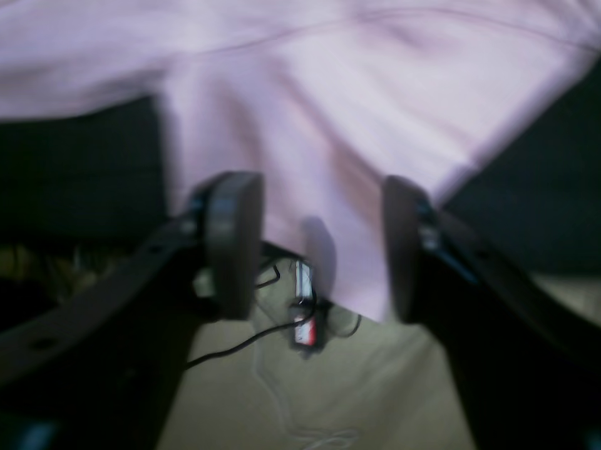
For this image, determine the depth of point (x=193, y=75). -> 20.7cm.
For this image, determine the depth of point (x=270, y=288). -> 22.3cm.
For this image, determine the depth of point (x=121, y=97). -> 22.5cm.
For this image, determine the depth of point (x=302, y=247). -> 20.7cm.
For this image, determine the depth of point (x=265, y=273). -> 22.1cm.
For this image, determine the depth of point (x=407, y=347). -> 20.4cm.
